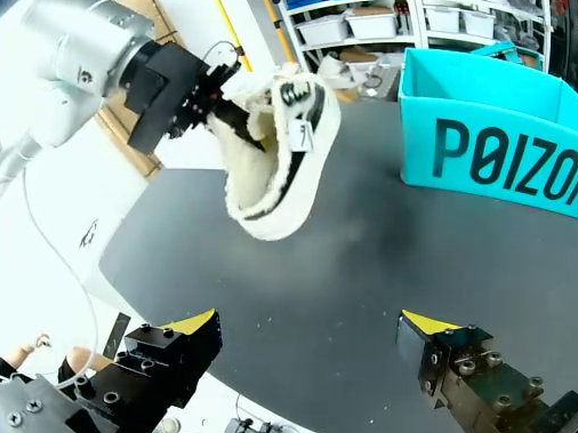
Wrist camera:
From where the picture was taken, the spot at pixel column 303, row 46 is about 1980 mm away.
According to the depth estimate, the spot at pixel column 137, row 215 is 631 mm from the camera.
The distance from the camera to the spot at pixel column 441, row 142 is 265 mm.
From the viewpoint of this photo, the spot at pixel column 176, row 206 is 560 mm away.
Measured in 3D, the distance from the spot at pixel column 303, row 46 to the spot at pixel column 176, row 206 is 2235 mm.
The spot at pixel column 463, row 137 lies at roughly 240 mm from the camera.
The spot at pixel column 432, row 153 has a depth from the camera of 287 mm.
